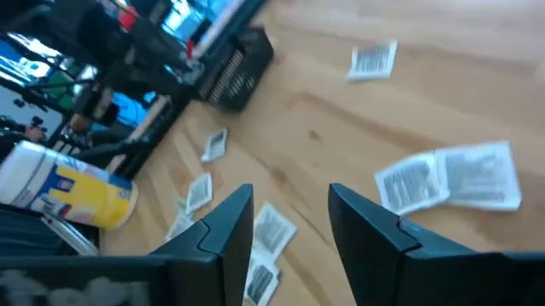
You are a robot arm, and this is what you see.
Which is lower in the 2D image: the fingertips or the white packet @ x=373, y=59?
The fingertips
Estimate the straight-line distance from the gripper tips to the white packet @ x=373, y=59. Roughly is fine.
Around 290 millimeters
